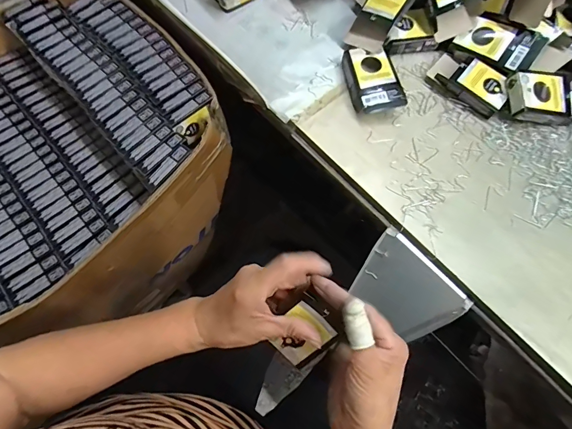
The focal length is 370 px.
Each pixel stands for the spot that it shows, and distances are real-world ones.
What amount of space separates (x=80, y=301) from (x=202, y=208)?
22.6cm

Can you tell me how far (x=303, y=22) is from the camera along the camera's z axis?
51.8 cm

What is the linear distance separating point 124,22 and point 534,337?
2.189ft

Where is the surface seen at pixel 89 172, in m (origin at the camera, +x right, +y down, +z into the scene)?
(-0.277, -0.059, 0.522)

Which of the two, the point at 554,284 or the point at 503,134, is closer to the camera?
the point at 554,284

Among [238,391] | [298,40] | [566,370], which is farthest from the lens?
[238,391]

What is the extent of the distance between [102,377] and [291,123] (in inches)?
13.46

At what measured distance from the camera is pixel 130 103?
501 millimetres

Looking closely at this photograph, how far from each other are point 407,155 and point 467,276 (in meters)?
0.15

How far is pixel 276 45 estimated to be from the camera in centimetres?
49.9

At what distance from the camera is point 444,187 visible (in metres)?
0.43

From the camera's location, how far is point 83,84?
508 mm

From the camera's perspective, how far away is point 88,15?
561mm

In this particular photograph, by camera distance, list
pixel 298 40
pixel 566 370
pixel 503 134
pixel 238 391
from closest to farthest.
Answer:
pixel 566 370
pixel 503 134
pixel 298 40
pixel 238 391

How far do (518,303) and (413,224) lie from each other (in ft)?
0.43

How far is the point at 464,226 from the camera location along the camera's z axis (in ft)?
1.35

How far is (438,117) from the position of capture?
46.7cm

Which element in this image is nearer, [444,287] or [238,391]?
[444,287]

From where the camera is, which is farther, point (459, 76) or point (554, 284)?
point (459, 76)

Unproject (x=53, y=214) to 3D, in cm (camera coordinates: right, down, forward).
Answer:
(-31.3, 0.0, 50.0)

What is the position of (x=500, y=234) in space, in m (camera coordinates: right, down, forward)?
(0.237, 0.022, 0.409)

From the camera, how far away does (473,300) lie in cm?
39.3

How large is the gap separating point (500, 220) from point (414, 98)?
0.603 feet
